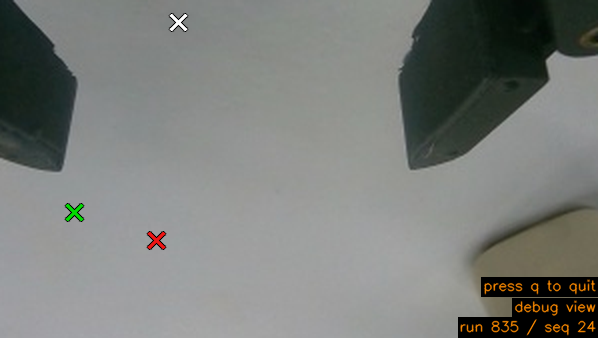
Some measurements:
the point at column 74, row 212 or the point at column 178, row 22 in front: the point at column 178, row 22
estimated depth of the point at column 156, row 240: 23.1 cm
